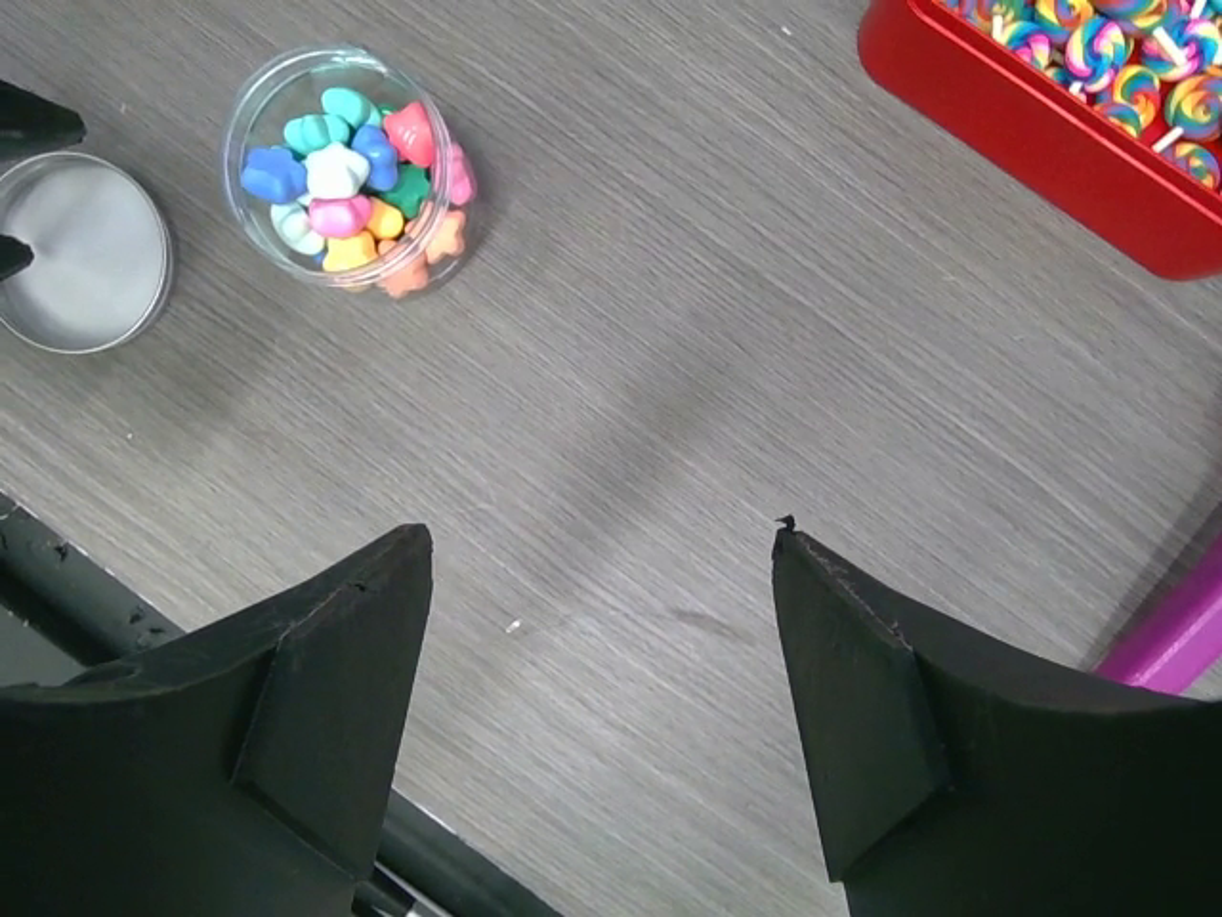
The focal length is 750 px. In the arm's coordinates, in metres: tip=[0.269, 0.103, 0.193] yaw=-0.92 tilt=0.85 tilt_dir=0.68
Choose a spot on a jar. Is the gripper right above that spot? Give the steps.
Jar: at (287, 90)
Spot straight below the gripper: (622, 490)
Offset right in the picture ≈ -0.125 m
Offset up in the picture ≈ 0.152 m
Picture right, in the arm's axes = (cos(yaw), sin(yaw)) = (cos(-0.92), sin(-0.92)) = (0.606, -0.796)
Picture up, in the arm's axes = (-sin(yaw), cos(yaw)) = (0.796, 0.606)
Move = offset right · picture right + offset up · picture up = -0.125 · (0.606, -0.796) + 0.152 · (0.796, 0.606) = (0.045, 0.192) m
New position = tip + move = (0.269, 0.103) + (0.045, 0.192) = (0.314, 0.295) m
Length of the move = √(0.045² + 0.192²) = 0.197 m
Lined up (within 0.02 m)? 0.197 ≥ 0.02, so no
